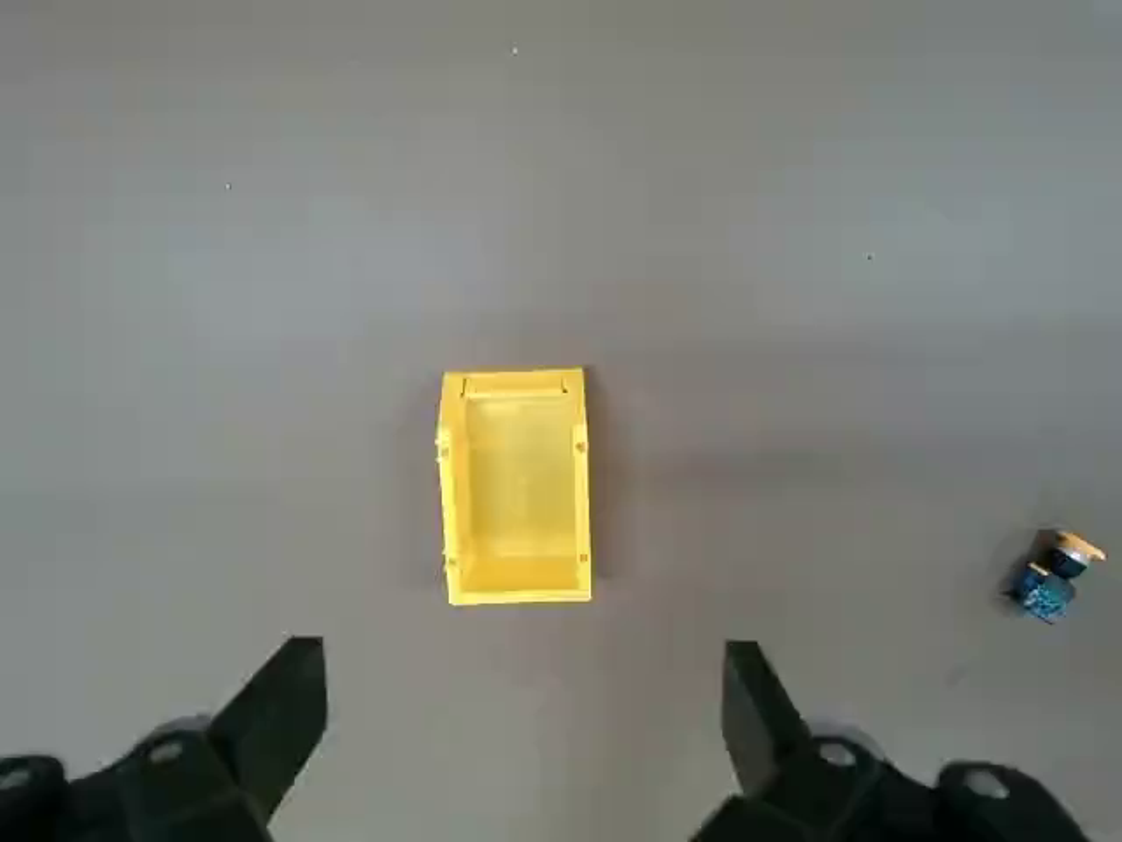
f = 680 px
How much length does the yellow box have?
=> About 0.186m.
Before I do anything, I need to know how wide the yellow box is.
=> About 0.111m.
